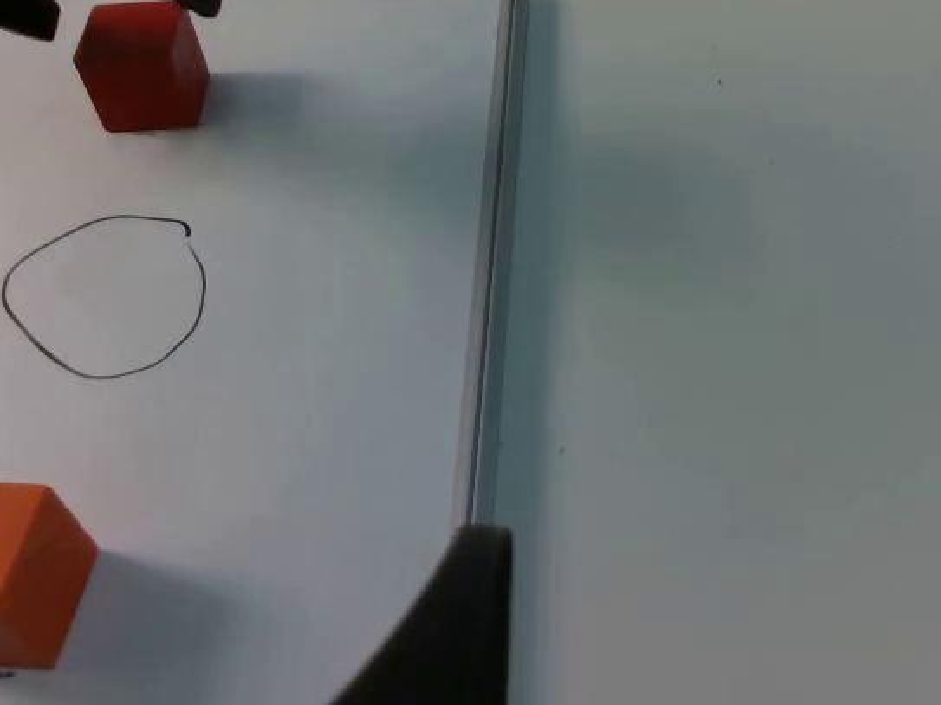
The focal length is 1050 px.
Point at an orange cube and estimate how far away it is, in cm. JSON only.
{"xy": [47, 556], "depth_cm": 37.8}
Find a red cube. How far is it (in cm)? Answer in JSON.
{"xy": [141, 63], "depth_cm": 54.4}
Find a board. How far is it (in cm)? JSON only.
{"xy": [290, 262], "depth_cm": 51.0}
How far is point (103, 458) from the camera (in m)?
0.444
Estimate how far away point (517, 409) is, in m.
0.456
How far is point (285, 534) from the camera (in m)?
0.418
